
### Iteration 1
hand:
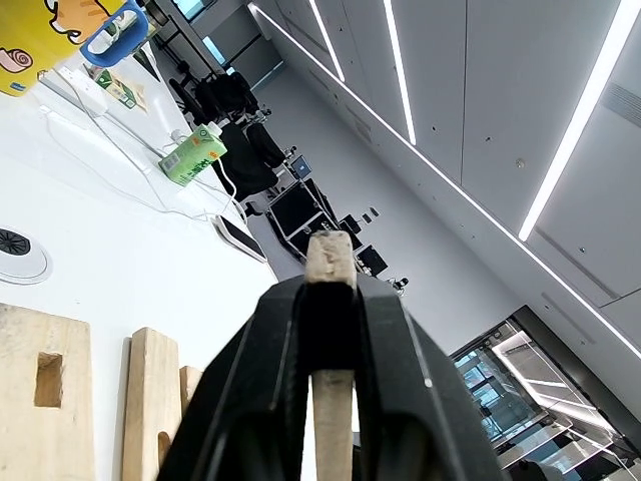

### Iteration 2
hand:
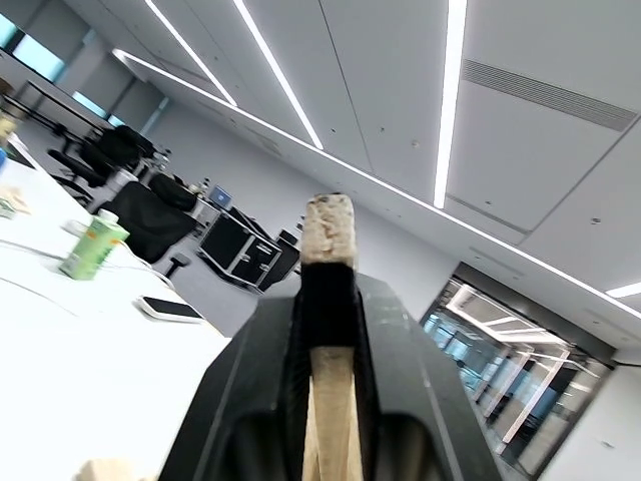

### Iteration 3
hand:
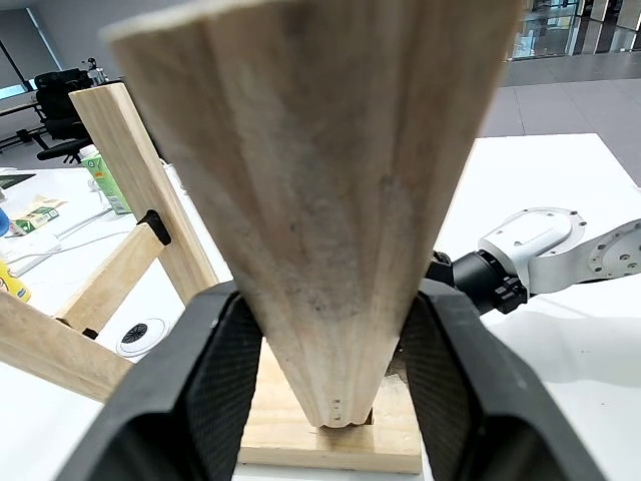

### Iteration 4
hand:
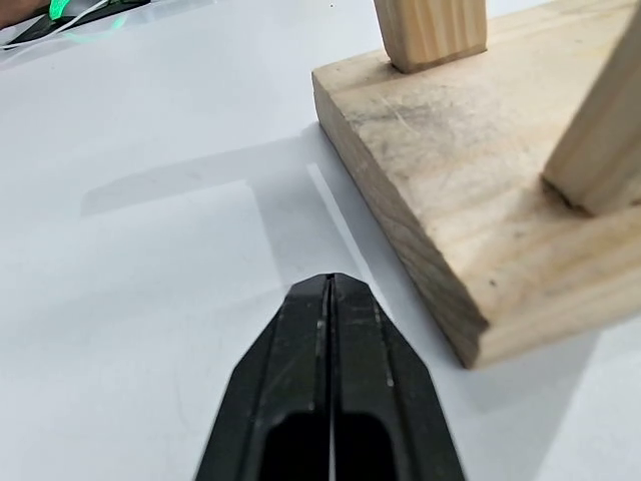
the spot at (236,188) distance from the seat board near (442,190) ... 0.09 metres
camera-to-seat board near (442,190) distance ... 0.09 metres
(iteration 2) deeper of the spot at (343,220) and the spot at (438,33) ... the spot at (438,33)
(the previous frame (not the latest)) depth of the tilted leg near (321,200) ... 0.05 metres
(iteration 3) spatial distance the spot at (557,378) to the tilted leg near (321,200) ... 0.29 metres
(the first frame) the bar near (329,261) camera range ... 0.08 metres
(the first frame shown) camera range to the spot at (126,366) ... 0.25 metres
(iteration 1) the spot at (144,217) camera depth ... 0.43 metres
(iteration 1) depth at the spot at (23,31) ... 0.32 metres
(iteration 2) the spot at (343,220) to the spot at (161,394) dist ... 0.49 metres
